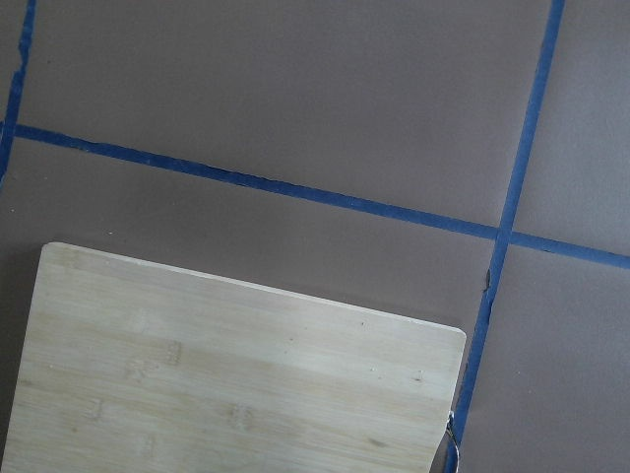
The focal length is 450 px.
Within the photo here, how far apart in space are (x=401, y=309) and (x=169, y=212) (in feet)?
0.663

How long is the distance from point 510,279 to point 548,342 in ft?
0.200

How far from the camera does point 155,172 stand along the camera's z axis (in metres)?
0.364

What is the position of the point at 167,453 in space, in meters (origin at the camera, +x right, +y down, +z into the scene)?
(-0.116, 0.171, 0.355)

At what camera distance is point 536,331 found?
0.370 metres

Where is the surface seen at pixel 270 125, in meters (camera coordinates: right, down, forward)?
(-0.037, -0.087, 0.363)

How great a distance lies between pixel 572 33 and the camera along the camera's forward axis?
36.3cm

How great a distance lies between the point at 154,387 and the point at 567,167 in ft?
1.218

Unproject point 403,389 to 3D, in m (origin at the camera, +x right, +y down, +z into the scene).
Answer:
(0.068, 0.121, 0.357)

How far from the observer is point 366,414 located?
357 mm

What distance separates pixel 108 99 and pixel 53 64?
2.03 inches

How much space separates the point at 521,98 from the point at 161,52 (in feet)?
0.947

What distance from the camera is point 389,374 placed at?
0.356 meters

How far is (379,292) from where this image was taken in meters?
0.368

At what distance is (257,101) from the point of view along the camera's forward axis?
0.363 meters

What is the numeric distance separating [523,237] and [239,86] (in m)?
0.258

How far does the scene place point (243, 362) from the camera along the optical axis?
0.355 m

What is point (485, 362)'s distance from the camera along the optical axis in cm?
37.1
